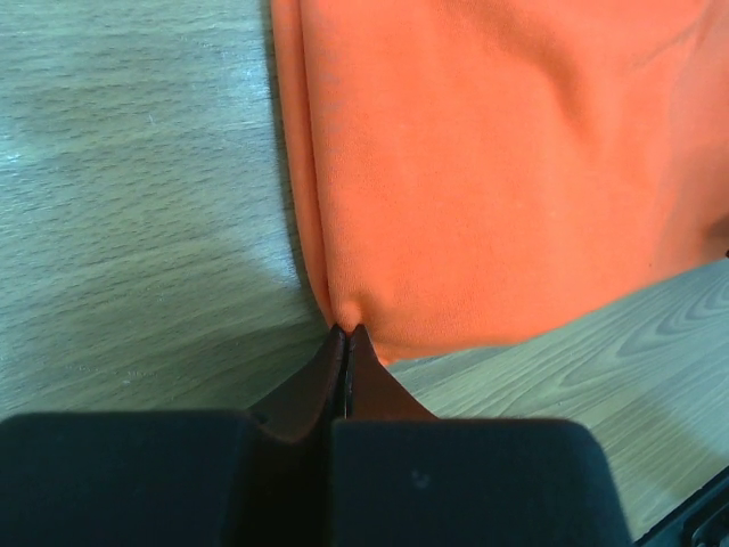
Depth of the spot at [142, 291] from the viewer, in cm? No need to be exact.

12 centimeters from the camera.

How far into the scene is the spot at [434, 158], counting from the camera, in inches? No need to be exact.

I'd say 5 inches.

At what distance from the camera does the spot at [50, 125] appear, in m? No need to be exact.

It's roughly 0.10 meters from the lens.

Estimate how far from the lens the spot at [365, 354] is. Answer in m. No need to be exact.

About 0.11 meters from the camera.

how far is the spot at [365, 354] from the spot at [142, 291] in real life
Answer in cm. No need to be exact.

roughly 6 centimeters

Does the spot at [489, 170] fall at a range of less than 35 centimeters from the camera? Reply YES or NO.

YES

